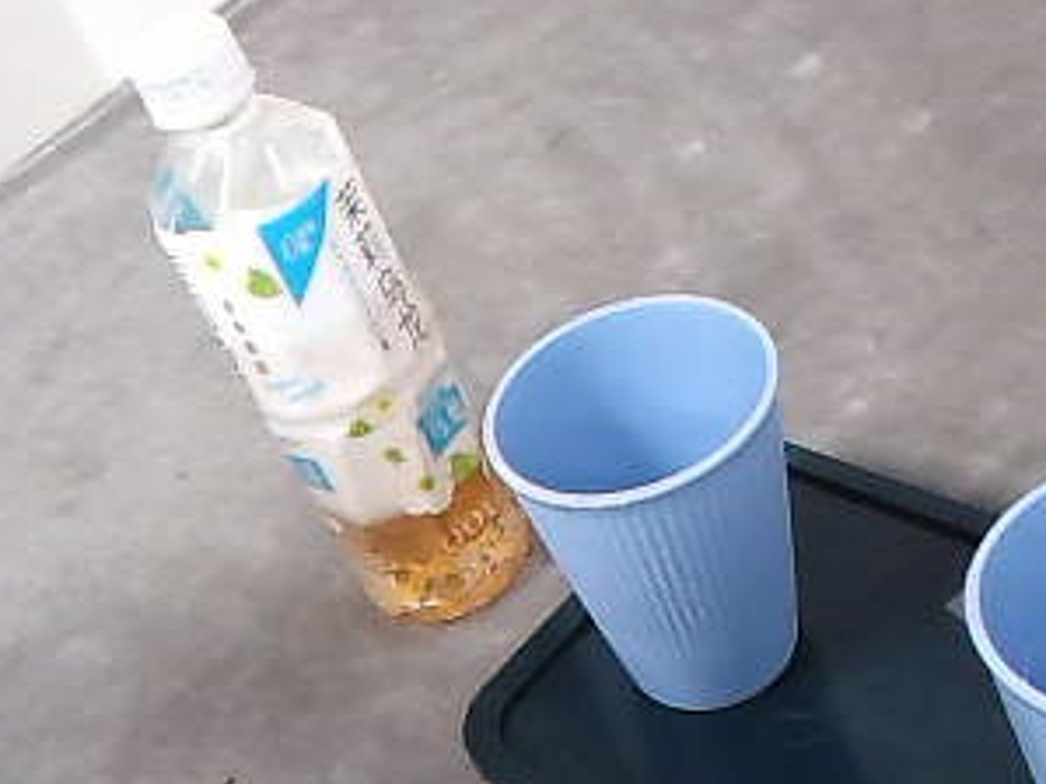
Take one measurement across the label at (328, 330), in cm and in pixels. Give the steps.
True span: about 5.6 cm
Edges: (245, 380), (411, 282)
Span in the image = sqrt((411 - 245)^2 + (380 - 282)^2) = 193 px
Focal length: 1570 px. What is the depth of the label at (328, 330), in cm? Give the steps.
Depth = focal length * true span / span in the image = 1570 * 5.6 / 193 = 45.6 cm
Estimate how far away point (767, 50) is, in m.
0.722
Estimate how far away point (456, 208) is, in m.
0.718
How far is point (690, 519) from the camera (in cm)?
41.1
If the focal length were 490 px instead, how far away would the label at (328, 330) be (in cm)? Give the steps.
Depth = focal length * true span / span in the image = 490 * 5.6 / 193 = 14.2 cm
